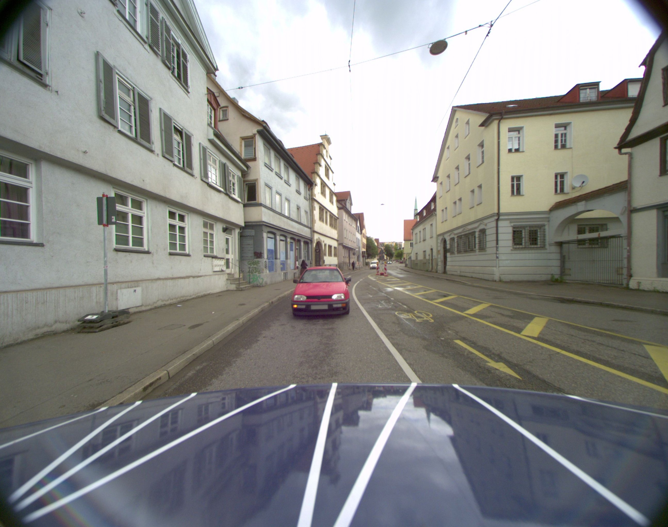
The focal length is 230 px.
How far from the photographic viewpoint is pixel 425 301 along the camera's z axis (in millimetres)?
9278

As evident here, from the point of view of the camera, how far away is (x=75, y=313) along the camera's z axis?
5.11 m

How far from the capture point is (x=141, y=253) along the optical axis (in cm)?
707

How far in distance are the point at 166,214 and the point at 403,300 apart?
9.48 m

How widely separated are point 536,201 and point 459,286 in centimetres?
737

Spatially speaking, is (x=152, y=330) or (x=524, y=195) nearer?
(x=152, y=330)

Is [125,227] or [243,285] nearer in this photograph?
[125,227]

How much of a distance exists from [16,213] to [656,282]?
19.9 m

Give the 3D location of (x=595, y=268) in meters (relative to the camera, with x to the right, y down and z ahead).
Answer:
(16.48, 0.14, 14.86)

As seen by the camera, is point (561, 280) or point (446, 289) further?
point (561, 280)

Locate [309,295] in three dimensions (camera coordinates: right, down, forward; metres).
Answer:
(-0.71, 0.79, 6.44)

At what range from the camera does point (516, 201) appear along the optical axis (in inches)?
598

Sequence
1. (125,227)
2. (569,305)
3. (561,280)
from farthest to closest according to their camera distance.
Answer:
(561,280)
(569,305)
(125,227)

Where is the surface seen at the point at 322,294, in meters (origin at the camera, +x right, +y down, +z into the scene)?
(-0.34, 0.78, 6.45)

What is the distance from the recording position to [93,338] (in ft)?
15.8

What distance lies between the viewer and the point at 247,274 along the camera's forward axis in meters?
14.4

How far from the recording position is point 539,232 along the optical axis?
1550cm

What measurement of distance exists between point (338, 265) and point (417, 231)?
45.5 ft

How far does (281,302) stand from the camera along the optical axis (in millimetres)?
10054

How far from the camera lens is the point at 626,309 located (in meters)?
7.50

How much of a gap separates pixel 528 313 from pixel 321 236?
21425mm

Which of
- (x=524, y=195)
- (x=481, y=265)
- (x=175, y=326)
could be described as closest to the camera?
(x=175, y=326)

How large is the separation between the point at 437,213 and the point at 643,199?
56.6ft
